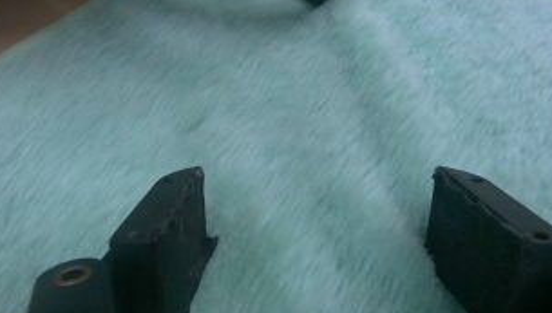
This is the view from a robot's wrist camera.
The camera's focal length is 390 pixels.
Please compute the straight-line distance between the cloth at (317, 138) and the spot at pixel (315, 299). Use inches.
2.0 inches.
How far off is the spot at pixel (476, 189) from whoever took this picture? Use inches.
3.1 inches.
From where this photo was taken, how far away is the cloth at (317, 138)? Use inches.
4.9 inches.
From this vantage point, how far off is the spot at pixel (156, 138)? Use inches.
5.0 inches.
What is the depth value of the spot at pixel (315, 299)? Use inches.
3.9 inches.
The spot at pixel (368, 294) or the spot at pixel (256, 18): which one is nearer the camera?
The spot at pixel (368, 294).
